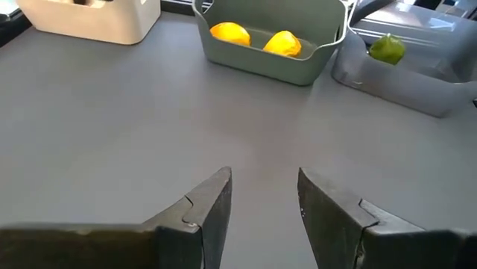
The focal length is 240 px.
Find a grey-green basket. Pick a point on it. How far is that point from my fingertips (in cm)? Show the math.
Where the fingertips would meet: at (263, 179), depth ≈ 11.0 cm
Grey-green basket: at (298, 71), depth ≈ 32.7 cm
Forward = object depth - fingertip depth = 32.7 - 11.0 = 21.7 cm
Right of the fingertips ≈ 6.8 cm
Down from the fingertips ≈ -10.8 cm
Straight-line distance = √(forward² + right² + down²) = √(21.7² + 6.8² + (-10.8)²) = 25.2 cm
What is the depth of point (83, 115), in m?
0.29
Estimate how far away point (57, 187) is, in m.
0.23
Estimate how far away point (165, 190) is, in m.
0.24
